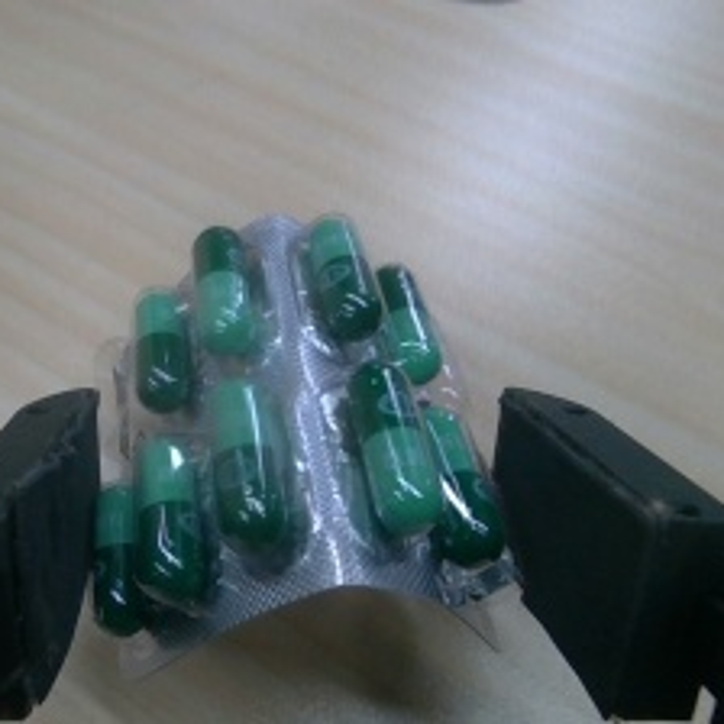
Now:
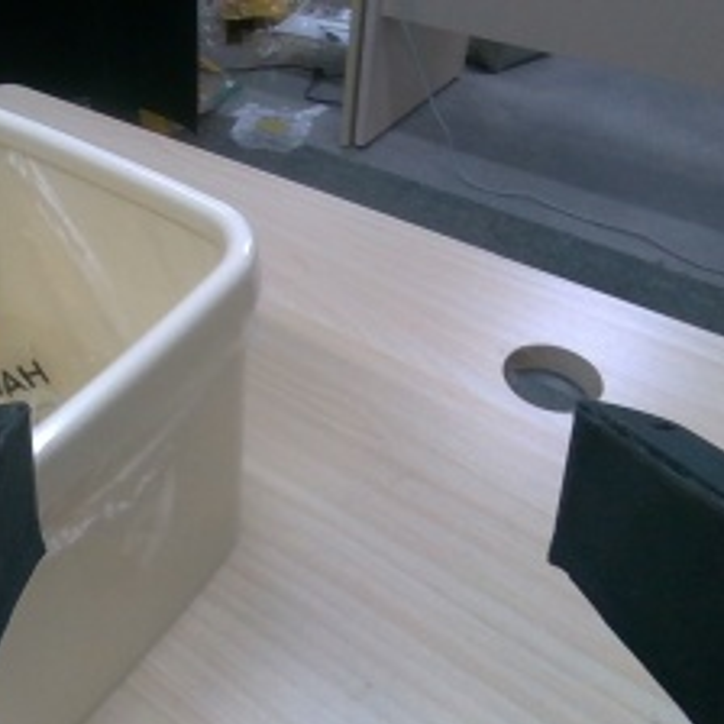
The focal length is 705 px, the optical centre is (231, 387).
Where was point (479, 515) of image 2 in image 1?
[330, 133]
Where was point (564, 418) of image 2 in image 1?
[483, 10]
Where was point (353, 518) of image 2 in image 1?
[107, 139]
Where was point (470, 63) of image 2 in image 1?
out of view
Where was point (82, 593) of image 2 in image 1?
out of view
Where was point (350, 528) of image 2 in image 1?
[99, 153]
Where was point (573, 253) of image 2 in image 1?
hidden
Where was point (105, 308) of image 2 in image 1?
out of view
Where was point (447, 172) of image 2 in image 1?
out of view
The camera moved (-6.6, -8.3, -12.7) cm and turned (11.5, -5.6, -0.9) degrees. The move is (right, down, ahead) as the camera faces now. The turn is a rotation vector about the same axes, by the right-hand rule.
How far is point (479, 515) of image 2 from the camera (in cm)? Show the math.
Same point in image 1: (330, 133)
Lens distortion: small
With the camera's turn undone = (330, 133) rotated by (-11.5, 5.6, 0.9) degrees = (398, 283)
Shift in y = 283 - 515 = -232 px
Pixels from centre = 283 - 387 = -104 px
Depth = (focal length * move down - pixels from centre * move ahead) / shift = (705 * (-8.3) - (-104) * (-12.7)) / (-232) = (-5851.5 - 1320.8) / (-232) = -7172.3 / (-232) = 30.9 cm
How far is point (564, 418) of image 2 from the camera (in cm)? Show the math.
Same point in image 1: (483, 10)
Lens distortion: small
With the camera's turn undone = (483, 10) rotated by (-11.5, 5.6, 0.9) degrees = (544, 170)
Shift in y = 170 - 418 = -248 px
Pixels from centre = 170 - 387 = -217 px
Depth = (focal length * move down - pixels from centre * move ahead) / shift = (705 * (-8.3) - (-217) * (-12.7)) / (-248) = (-5851.5 - 2755.9) / (-248) = -8607.4 / (-248) = 34.7 cm
